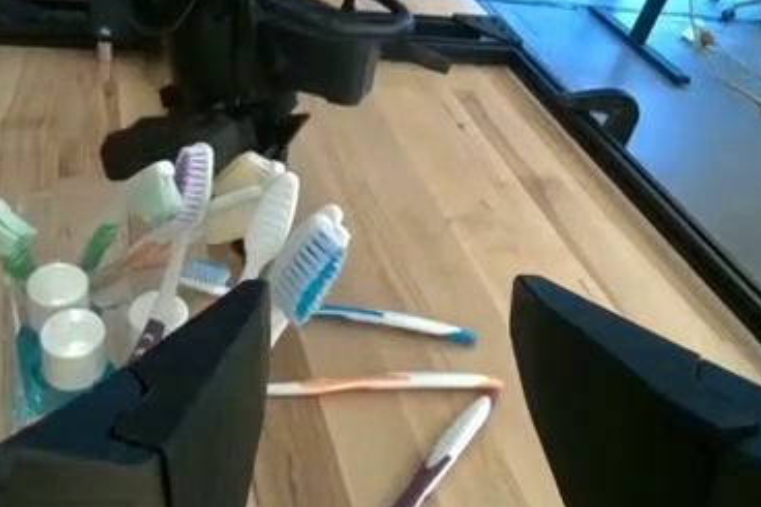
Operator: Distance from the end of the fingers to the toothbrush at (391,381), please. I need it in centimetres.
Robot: 27.0 centimeters
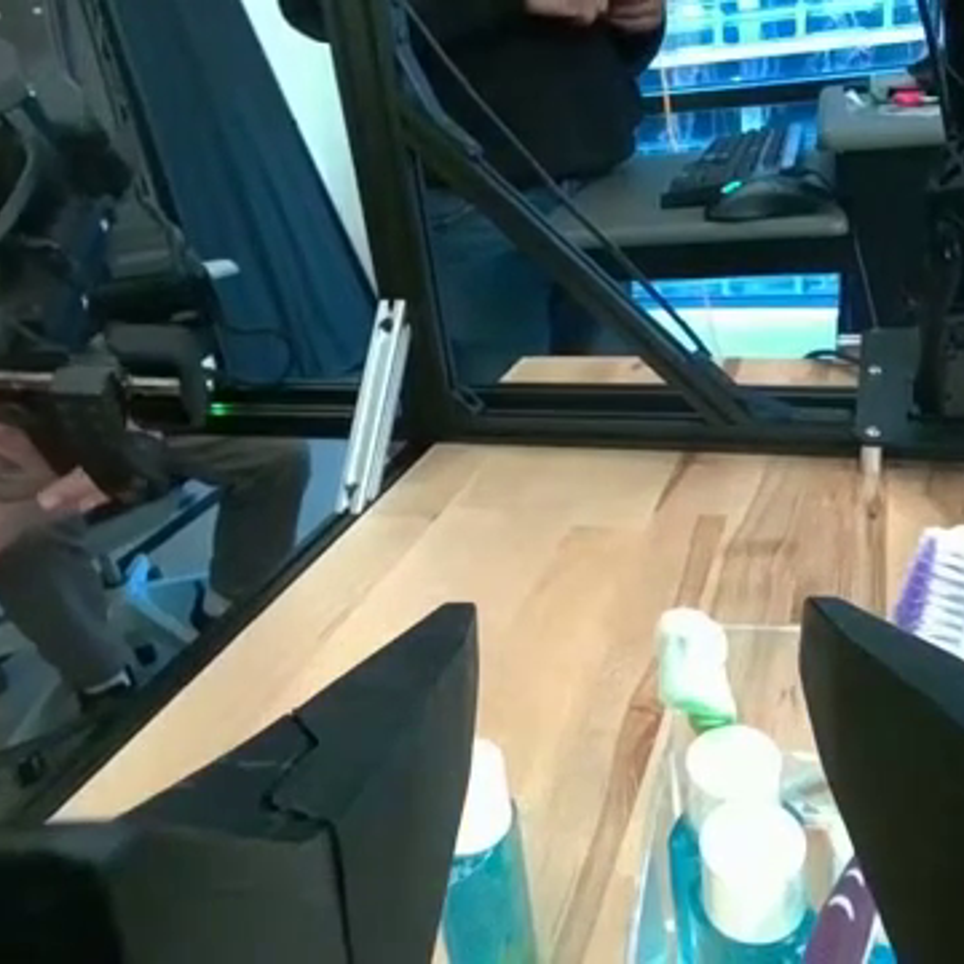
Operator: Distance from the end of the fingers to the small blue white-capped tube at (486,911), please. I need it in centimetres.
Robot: 16.1 centimeters
